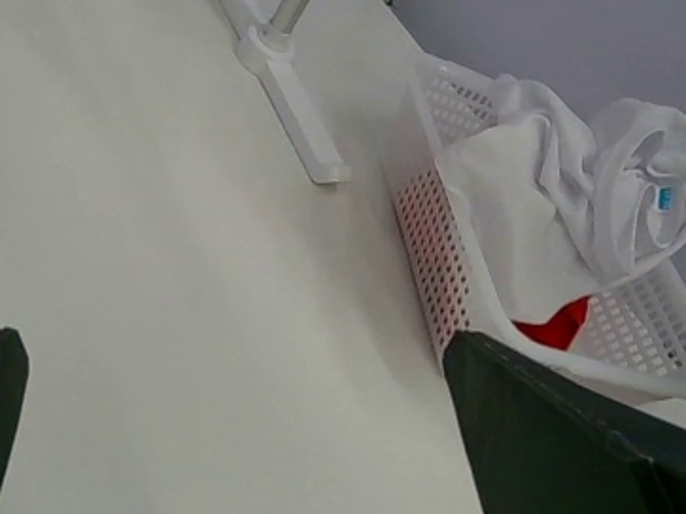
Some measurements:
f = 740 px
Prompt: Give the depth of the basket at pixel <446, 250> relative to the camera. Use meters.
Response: Around 0.607 meters.

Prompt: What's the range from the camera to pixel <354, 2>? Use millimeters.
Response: Somewhere near 979 millimeters.

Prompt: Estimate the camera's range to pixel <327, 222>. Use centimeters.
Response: Depth: 65.9 centimeters.

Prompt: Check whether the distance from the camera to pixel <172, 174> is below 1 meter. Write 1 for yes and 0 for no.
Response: 1

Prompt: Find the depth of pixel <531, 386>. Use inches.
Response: About 4.5 inches.

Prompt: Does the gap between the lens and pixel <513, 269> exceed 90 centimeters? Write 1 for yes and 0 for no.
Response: 0

